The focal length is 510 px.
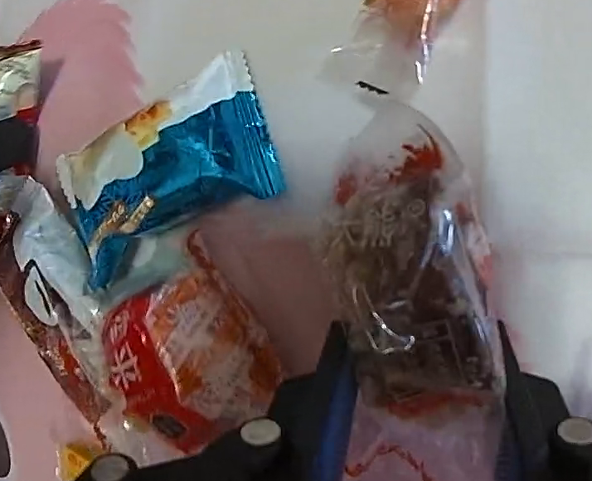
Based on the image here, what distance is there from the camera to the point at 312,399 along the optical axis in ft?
0.305

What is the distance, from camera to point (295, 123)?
149 mm

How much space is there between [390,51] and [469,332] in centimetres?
8.5

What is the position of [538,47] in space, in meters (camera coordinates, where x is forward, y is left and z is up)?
(0.122, -0.066, 0.054)

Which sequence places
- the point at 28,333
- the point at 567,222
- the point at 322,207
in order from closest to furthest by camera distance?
the point at 567,222 < the point at 322,207 < the point at 28,333

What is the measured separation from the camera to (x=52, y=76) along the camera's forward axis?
19.4 cm

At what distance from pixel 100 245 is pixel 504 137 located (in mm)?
122

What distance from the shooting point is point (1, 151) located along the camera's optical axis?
0.557ft

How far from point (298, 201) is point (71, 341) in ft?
0.306

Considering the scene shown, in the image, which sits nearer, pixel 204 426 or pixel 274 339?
pixel 204 426

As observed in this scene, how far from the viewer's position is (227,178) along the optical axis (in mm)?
143

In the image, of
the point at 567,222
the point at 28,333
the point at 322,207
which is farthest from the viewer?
the point at 28,333

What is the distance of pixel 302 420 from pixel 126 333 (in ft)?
0.213

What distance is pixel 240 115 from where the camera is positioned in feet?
0.475

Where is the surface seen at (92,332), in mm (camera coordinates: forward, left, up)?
(156, 68, -30)

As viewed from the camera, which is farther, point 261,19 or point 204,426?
point 261,19

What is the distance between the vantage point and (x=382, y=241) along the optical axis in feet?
0.339

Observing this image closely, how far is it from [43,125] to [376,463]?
0.180m

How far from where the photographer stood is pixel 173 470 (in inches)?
3.17

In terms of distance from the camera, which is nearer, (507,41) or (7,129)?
(507,41)

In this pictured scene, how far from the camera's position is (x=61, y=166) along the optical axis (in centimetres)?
16.5

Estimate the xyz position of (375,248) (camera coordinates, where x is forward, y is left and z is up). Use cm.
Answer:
(10.4, -1.6, -0.2)

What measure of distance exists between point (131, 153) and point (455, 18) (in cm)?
10.4
